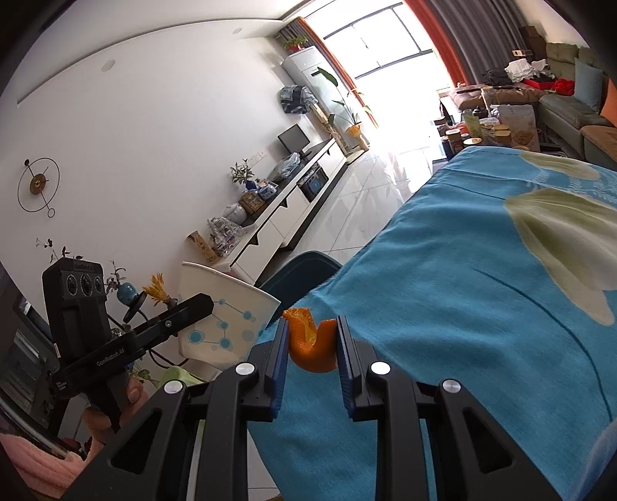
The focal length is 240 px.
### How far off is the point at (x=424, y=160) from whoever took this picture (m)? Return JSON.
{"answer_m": 1.915}

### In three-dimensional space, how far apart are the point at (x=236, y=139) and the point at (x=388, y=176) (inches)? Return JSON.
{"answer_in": 59.3}

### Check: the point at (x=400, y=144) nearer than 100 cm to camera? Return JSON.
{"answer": false}

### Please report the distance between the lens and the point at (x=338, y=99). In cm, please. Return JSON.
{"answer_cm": 262.7}

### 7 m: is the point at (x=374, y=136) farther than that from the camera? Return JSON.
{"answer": false}

